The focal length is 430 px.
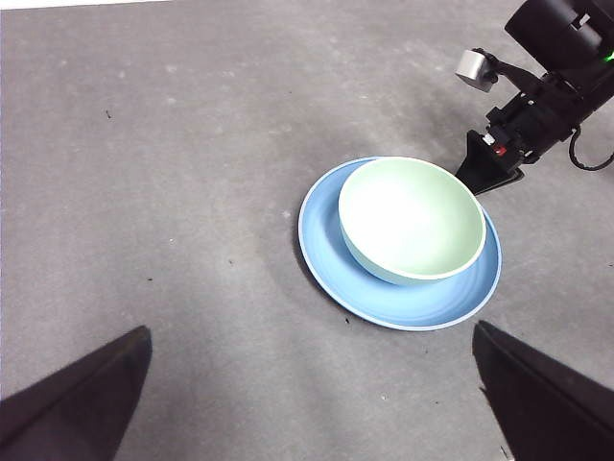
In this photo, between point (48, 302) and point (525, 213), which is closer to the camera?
point (48, 302)

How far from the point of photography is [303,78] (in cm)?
62.7

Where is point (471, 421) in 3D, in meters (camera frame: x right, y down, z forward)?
(0.127, 0.154, 0.354)

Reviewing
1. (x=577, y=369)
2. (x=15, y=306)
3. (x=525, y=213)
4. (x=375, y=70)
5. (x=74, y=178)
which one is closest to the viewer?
(x=15, y=306)

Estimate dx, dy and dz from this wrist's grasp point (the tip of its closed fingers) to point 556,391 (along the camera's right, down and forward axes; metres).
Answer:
(0.046, 0.001, -0.039)

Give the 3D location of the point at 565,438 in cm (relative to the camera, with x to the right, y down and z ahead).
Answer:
(4.8, 4.0, 8.3)

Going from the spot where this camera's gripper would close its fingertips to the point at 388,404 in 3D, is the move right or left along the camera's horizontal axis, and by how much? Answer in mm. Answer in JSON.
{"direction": "right", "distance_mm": 58}

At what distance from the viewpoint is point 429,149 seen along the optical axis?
56.7 centimetres

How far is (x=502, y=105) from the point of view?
658 mm

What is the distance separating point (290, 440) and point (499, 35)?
0.79m

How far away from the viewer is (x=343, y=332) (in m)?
0.39

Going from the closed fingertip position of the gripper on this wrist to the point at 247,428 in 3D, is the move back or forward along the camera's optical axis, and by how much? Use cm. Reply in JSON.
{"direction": "forward", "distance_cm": 20.2}

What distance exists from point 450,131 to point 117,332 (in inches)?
18.76

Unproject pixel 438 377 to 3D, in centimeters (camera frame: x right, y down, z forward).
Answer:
(10.6, 12.5, 37.3)

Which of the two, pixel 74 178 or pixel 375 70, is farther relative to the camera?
pixel 375 70

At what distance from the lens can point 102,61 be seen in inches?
22.88

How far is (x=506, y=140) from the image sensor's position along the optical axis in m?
0.43

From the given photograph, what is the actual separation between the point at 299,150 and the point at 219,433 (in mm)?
328

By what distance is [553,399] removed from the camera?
8.6cm

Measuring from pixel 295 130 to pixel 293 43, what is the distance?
20.9cm

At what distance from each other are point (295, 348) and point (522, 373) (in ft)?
0.95

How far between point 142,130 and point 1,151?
0.14 meters

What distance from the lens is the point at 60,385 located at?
8.9 centimetres

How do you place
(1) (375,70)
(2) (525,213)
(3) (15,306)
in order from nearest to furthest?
(3) (15,306) → (2) (525,213) → (1) (375,70)

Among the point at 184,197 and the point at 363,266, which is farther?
the point at 184,197

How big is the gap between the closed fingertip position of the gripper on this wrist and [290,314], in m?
0.27

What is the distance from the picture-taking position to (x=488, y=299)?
40.0cm
